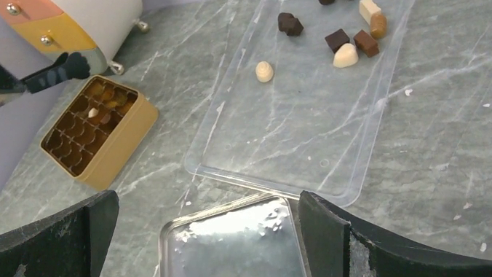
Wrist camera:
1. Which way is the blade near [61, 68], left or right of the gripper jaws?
From what I can see, left.
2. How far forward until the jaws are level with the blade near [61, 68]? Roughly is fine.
About 34 centimeters, forward only.
